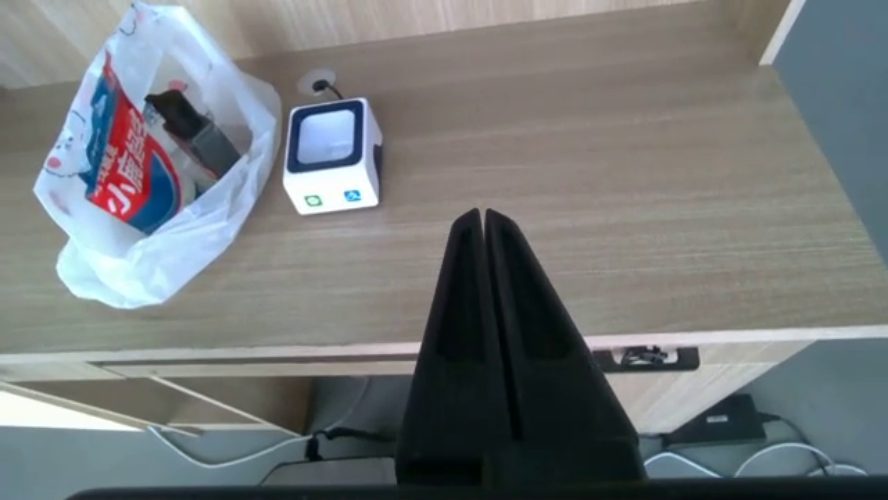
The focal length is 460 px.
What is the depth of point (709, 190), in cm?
45.4
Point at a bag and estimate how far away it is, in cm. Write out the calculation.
Location: (149, 221)
Edge pixels: (80, 296), (220, 50)
Apparent size = √((220 - 80)² + (296 - 50)²) = 283 px
Actual size ≈ 32.0 cm
Distance = focal length · actual size / apparent size = 460 · 32.0 / 283 = 52.0 cm
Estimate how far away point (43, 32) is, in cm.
66.0
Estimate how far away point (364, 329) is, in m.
0.42
